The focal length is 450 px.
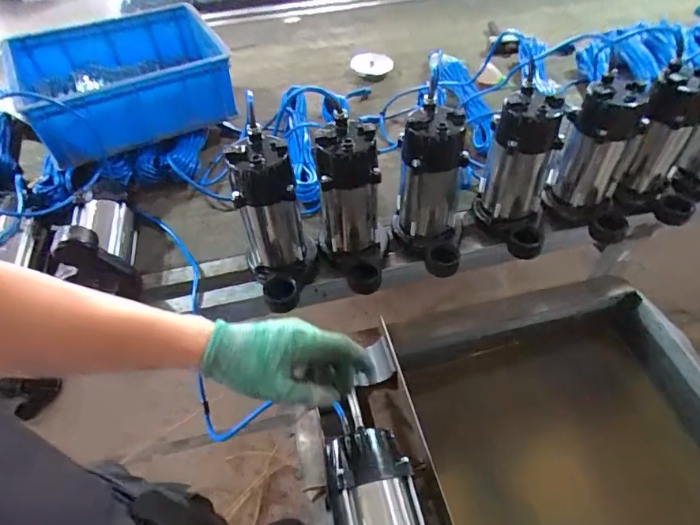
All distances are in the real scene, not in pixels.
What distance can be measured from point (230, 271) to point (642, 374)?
70.4 cm

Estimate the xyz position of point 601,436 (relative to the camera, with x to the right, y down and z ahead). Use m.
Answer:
(0.396, 0.274, 0.701)

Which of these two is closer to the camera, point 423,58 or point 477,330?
point 477,330

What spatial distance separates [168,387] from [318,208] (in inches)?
36.33

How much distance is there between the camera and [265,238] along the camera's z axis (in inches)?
27.98

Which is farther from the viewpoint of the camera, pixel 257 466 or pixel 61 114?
pixel 257 466

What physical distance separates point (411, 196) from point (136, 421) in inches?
46.81

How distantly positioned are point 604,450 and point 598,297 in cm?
23.9

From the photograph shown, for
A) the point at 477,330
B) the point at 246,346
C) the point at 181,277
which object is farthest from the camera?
the point at 181,277

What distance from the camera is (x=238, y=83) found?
4.559 feet

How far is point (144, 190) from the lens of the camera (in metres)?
0.960

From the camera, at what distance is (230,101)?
103.2 cm

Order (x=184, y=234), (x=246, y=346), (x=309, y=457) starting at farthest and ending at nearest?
(x=184, y=234), (x=309, y=457), (x=246, y=346)

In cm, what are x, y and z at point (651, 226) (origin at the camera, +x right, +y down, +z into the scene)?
(59.5, -7.1, 88.1)

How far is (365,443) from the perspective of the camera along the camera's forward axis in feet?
1.657

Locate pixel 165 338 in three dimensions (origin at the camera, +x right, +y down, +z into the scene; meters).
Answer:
(-0.172, 0.071, 0.415)

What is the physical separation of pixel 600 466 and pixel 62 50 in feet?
4.533

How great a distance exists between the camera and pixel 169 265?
836 mm

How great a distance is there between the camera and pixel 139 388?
143.2 centimetres

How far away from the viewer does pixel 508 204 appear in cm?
78.6

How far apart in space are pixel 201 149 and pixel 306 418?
62.3cm

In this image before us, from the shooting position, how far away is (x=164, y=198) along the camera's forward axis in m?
0.955
